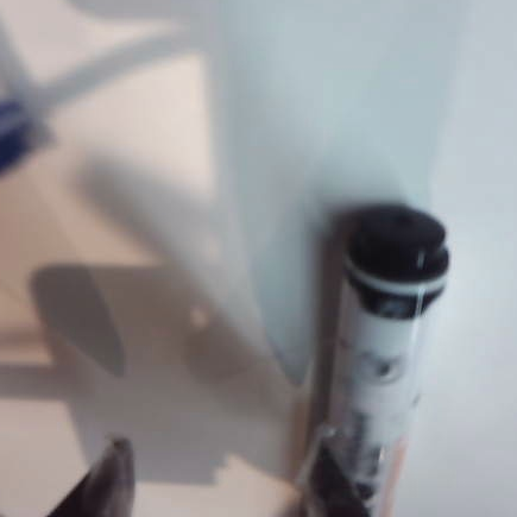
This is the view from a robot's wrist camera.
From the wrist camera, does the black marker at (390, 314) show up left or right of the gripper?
My answer: right.
